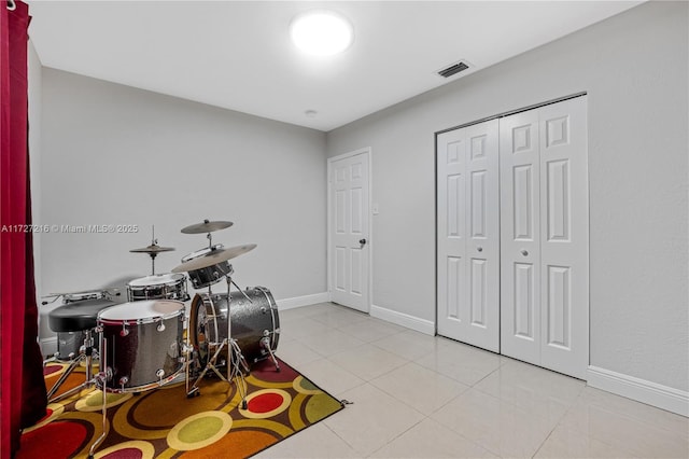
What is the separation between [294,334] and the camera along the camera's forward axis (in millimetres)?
3209

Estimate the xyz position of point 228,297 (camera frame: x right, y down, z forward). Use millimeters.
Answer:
(-823, 486, 2164)

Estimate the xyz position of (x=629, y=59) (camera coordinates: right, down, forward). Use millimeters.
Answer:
(1863, -1109, 1991)

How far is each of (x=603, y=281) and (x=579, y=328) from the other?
0.38m

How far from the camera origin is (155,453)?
5.12 ft

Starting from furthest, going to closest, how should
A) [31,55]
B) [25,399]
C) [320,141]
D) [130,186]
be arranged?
1. [320,141]
2. [130,186]
3. [31,55]
4. [25,399]

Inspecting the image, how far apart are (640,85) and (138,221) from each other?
167 inches

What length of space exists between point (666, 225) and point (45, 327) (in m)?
4.77

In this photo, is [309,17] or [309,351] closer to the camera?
[309,17]

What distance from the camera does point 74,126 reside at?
279 centimetres

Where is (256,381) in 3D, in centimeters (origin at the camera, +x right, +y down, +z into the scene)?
(-65, 112, 224)

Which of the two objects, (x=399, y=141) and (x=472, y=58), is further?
(x=399, y=141)

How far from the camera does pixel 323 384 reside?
2.21m

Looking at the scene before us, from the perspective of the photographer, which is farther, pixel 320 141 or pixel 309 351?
pixel 320 141

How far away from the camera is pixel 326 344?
296 centimetres

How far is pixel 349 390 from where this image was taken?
2.13m

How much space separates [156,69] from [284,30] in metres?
1.35

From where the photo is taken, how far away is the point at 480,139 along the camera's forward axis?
2.79 metres

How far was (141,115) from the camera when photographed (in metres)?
3.11

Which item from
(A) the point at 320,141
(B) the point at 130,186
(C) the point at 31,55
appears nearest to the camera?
(C) the point at 31,55

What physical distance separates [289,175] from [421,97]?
196 cm

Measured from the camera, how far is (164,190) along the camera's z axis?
3244 mm

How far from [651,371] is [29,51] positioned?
485 cm
